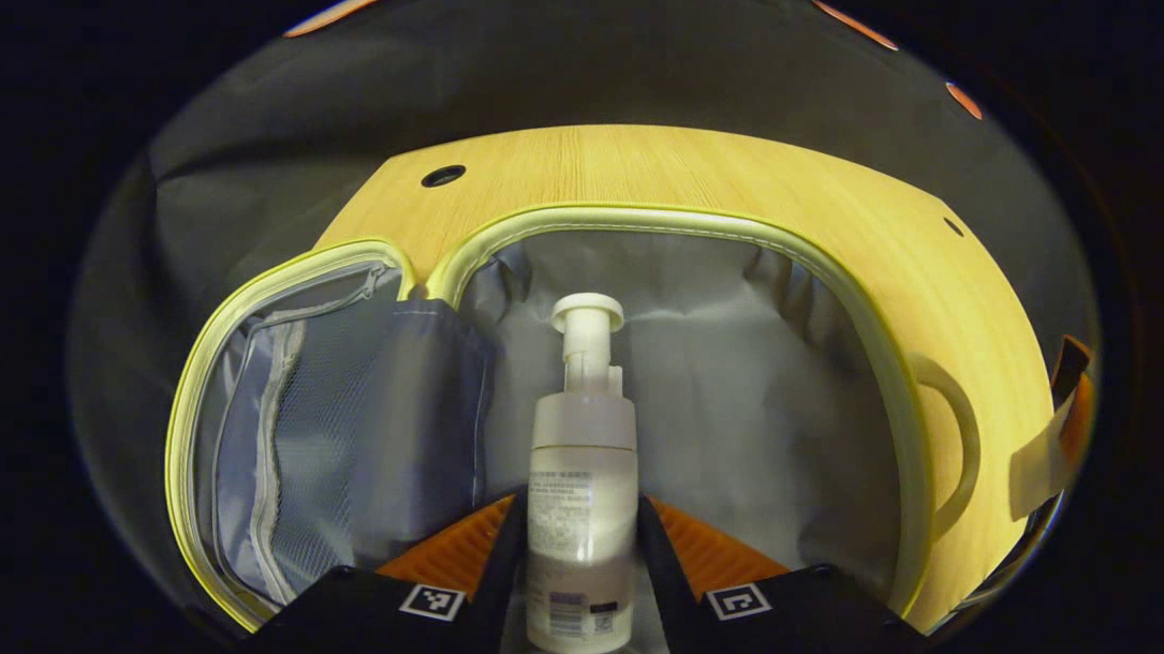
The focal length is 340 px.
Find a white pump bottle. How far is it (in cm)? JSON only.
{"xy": [583, 478], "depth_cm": 11.9}
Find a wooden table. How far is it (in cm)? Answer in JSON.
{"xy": [709, 173], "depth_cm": 31.4}
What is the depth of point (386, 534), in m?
0.097
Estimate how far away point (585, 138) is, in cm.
35.3
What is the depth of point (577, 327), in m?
0.154
